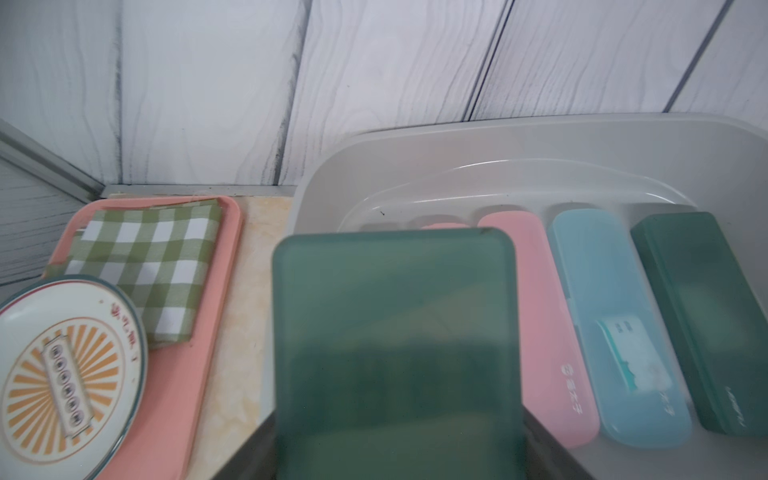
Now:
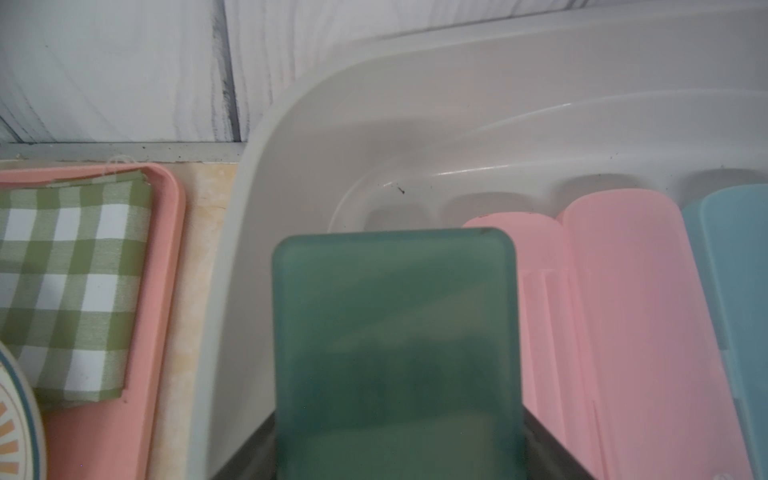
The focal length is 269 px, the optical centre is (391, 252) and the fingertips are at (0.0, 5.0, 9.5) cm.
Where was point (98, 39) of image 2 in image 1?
[215, 126]
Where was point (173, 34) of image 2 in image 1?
[258, 125]
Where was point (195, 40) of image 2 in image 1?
[269, 128]
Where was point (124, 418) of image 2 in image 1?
[190, 357]
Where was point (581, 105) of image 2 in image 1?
[492, 163]
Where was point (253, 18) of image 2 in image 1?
[304, 119]
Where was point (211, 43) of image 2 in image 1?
[278, 129]
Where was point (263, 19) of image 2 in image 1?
[309, 120]
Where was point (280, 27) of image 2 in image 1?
[317, 124]
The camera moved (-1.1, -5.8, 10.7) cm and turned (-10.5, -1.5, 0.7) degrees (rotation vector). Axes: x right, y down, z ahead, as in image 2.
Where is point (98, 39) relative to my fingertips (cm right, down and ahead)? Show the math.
In image 1: (215, 126)
Lens distortion: small
With the camera's turn undone = (215, 126) rotated by (10.5, 1.5, -0.7) degrees = (204, 65)
Parallax in x = 204 − 98 = 106 px
Pixels from centre = 204 − 391 = -187 px
Depth = (focal length × move right − pixels from centre × move ahead) / parallax = (269 × (-1.1) − (-187) × 10.7) / 106 = (-295.9 − (-2000.9)) / 106 = 1705 / 106 = 16.1 cm
Right of the camera ≈ -17.6 cm
Down from the camera ≈ -12.0 cm
Offset = (right, down, depth) − fingertips = (-17.6, -12.0, 16.1) − (0.0, 5.0, 9.5) = (-17.6, -17.0, 6.6) cm
Between the fingers? no
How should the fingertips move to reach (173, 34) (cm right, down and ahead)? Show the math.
In image 1: (258, 125)
Lens distortion: small
With the camera's turn undone = (258, 125) rotated by (10.5, 1.5, -0.7) degrees = (250, 62)
Parallax in x = 250 − 173 = 77 px
Pixels from centre = 250 − 391 = -141 px
Depth = (focal length × move right − pixels from centre × move ahead) / parallax = (269 × (-1.1) − (-141) × 10.7) / 77 = (-295.9 − (-1508.7)) / 77 = 1212.8 / 77 = 15.8 cm
Right of the camera ≈ -12.9 cm
Down from the camera ≈ -12.0 cm
Offset = (right, down, depth) − fingertips = (-12.9, -12.0, 15.8) − (0.0, 5.0, 9.5) = (-12.9, -17.0, 6.3) cm
Between the fingers? no
